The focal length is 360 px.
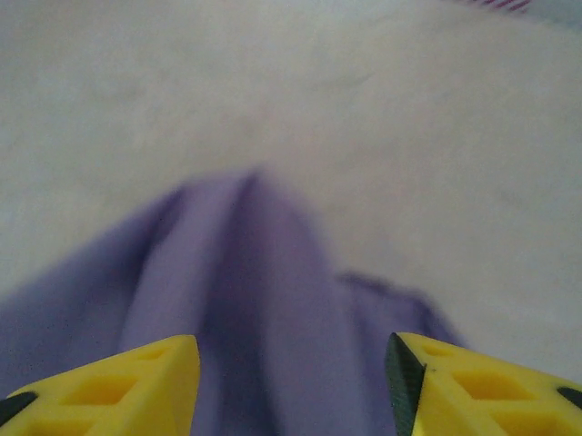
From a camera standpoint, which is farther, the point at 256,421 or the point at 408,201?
the point at 408,201

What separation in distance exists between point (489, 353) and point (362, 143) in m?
0.190

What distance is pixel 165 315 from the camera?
0.266m

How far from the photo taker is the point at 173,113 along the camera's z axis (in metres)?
0.368

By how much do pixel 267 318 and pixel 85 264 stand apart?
0.151 meters

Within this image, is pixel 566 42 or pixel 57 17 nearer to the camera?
pixel 566 42

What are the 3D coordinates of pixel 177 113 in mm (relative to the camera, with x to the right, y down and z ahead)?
(-112, -110, 367)

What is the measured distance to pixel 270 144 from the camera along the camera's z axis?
33.4 centimetres

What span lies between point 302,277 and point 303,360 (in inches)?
2.37

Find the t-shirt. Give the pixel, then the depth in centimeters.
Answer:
(265, 300), 27.4 centimeters

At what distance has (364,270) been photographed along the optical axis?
279 mm

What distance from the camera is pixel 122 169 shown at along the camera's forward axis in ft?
1.165

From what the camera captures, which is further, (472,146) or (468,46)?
(468,46)

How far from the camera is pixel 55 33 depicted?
0.449 metres

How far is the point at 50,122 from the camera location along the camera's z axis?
39.6cm

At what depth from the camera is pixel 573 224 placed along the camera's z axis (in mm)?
262

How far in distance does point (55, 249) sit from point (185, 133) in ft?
0.545

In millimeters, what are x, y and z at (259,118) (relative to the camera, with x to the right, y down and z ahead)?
(-26, -98, 346)
